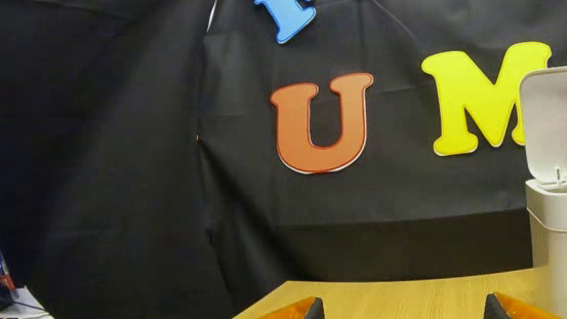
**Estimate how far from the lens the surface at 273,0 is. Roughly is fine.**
I'd say 93 cm.

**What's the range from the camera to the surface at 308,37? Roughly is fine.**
86 cm, roughly.

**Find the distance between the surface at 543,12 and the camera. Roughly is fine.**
Roughly 57 cm from the viewpoint.

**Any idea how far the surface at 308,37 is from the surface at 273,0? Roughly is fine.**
22 cm or so.

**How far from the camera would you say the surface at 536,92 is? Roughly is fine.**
33 cm from the camera.

